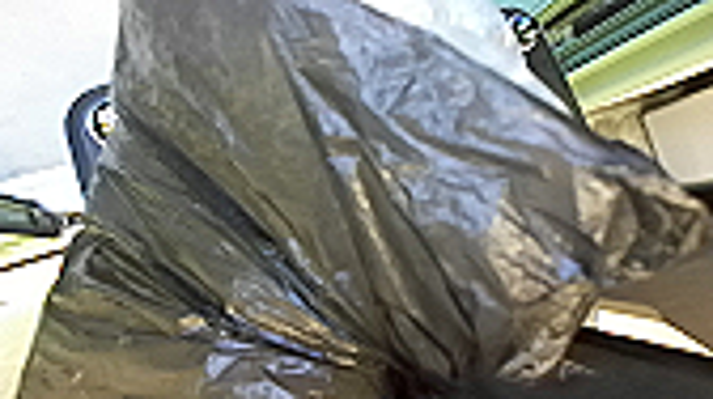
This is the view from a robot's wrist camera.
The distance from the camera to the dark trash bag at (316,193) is 14.2cm.
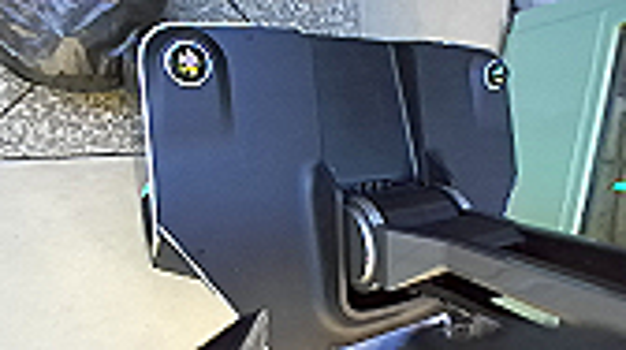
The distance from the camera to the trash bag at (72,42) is 53.7cm.
